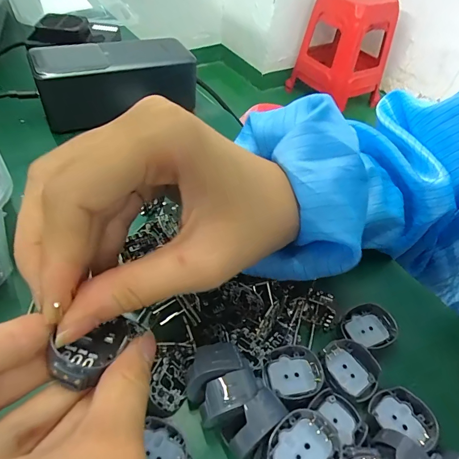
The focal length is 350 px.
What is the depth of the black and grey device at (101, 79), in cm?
30.8
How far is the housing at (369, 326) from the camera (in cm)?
19.0
